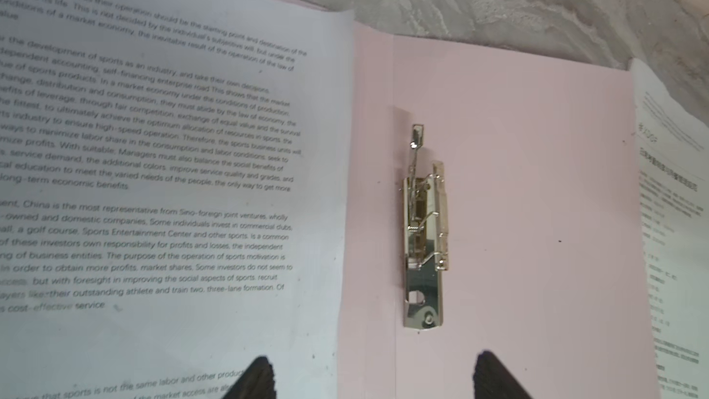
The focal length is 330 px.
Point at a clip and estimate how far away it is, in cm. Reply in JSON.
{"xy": [423, 190], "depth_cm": 23.2}
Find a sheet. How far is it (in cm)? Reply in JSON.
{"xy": [678, 145], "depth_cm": 40.9}
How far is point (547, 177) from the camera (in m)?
0.30
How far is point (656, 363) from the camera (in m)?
0.34
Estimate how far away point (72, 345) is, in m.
0.15
